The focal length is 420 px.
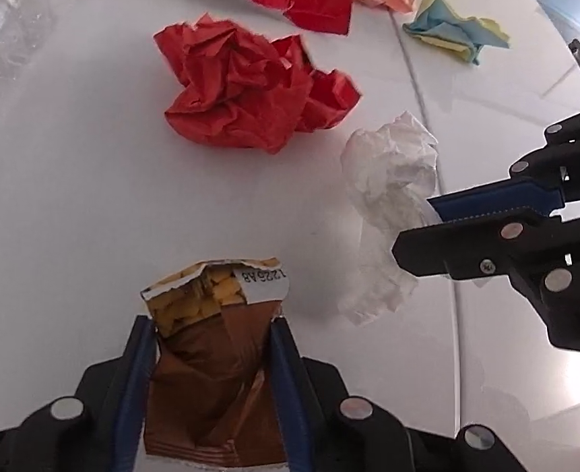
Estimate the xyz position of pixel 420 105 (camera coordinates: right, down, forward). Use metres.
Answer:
(0.074, -0.071, 0.215)

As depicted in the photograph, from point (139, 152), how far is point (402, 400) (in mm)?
148

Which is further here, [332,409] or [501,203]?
[501,203]

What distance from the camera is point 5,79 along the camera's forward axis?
150 mm

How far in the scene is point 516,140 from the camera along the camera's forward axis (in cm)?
23.4

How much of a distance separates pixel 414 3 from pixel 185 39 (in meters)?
0.20

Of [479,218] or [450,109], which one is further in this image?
[450,109]

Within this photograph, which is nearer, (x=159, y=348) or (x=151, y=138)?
(x=159, y=348)

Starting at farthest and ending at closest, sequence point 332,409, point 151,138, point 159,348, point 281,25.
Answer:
point 281,25 → point 151,138 → point 159,348 → point 332,409

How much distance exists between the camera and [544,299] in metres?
0.09

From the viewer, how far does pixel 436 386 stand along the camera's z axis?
0.16 meters

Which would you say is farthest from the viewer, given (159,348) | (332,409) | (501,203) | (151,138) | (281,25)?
(281,25)

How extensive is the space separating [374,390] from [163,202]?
0.11m

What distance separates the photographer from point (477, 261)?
11.6 cm

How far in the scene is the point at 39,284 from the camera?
0.424 ft

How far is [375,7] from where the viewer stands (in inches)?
9.41

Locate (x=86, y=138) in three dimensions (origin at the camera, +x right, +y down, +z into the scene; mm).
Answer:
(-83, -41, 153)

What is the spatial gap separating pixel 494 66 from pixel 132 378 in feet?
0.97

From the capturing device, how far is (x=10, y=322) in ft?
0.40

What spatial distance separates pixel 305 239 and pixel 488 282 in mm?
99

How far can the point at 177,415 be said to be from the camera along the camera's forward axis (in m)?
0.10

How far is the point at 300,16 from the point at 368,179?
120 mm

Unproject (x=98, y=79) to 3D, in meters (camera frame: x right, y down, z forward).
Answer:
(-0.085, -0.072, 0.164)
